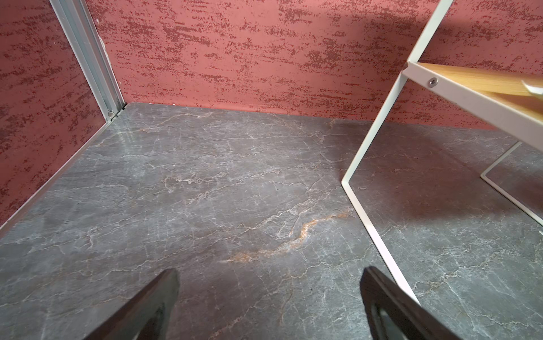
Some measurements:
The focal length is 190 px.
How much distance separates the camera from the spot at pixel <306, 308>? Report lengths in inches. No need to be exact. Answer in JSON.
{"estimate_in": 7}
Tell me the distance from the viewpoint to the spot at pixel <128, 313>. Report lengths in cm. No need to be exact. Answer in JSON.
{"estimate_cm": 7}
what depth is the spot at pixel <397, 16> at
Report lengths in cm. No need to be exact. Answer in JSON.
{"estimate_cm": 35}
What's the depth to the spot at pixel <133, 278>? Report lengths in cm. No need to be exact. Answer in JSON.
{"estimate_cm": 17}
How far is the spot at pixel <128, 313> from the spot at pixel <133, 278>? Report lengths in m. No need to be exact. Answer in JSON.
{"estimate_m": 0.14}
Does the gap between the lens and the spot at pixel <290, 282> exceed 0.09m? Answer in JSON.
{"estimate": true}
